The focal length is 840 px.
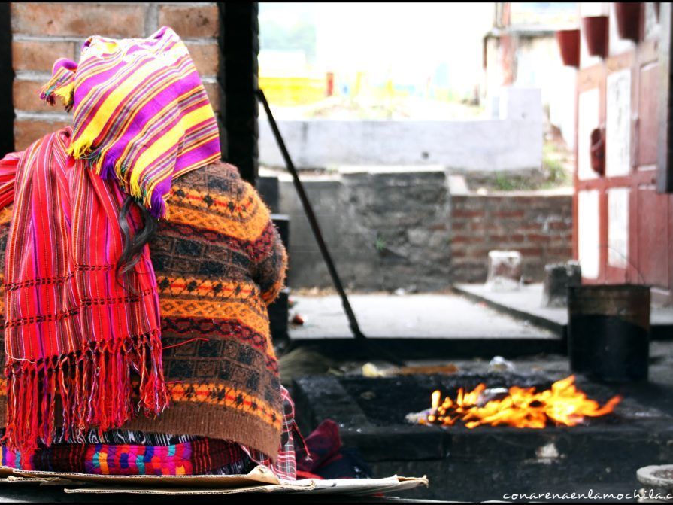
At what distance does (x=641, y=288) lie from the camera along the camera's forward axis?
4924mm

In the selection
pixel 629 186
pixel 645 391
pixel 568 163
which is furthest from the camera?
pixel 568 163

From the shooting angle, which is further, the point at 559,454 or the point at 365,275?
the point at 365,275

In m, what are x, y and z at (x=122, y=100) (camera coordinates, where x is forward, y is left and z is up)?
(1.66, 0.43, 0.30)

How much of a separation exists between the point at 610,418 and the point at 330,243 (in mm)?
7040

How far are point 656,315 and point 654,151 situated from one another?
1624 millimetres

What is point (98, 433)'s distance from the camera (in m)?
1.67

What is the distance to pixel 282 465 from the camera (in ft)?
6.27

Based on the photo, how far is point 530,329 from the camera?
699cm

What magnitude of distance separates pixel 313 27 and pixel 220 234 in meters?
23.6

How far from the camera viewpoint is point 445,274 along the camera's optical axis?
10.7 meters

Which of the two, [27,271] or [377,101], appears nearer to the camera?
[27,271]

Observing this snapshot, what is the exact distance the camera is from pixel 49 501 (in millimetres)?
1485

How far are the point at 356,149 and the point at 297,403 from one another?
850cm

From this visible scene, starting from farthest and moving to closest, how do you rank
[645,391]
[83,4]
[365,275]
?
[365,275], [645,391], [83,4]

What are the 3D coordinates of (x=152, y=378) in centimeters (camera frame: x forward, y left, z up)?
(160, 35, -24)

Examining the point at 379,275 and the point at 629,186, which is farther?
the point at 379,275

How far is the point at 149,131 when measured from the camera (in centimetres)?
167

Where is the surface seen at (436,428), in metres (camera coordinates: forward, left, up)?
(3.39, -0.40, -0.71)

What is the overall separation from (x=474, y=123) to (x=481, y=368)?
24.5 ft

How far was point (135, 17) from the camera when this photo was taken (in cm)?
246

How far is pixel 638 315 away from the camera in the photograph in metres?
4.91

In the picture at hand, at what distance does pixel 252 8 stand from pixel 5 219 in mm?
2157
